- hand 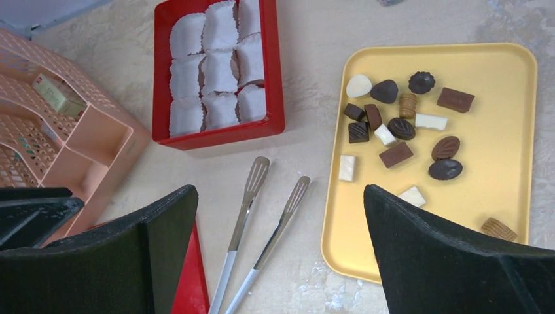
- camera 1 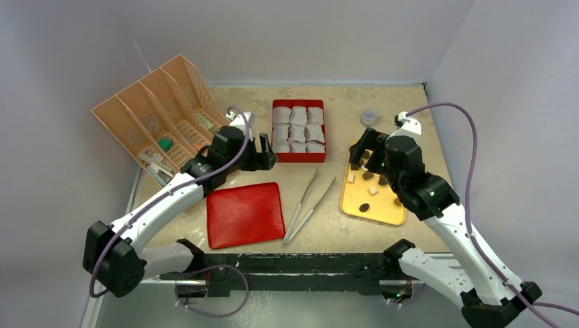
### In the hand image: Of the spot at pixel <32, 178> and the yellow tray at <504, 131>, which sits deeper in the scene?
The spot at pixel <32, 178>.

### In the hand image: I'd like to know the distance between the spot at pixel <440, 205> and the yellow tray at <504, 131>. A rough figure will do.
Around 11 cm.

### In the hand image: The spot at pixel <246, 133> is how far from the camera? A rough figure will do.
Around 42 cm.

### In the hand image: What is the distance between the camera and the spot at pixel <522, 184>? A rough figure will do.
Around 31 cm.

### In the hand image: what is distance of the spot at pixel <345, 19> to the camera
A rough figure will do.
Around 42 cm.

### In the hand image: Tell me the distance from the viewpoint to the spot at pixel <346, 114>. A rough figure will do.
Around 38 cm.

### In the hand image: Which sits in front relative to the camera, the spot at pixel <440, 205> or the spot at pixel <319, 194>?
The spot at pixel <440, 205>.

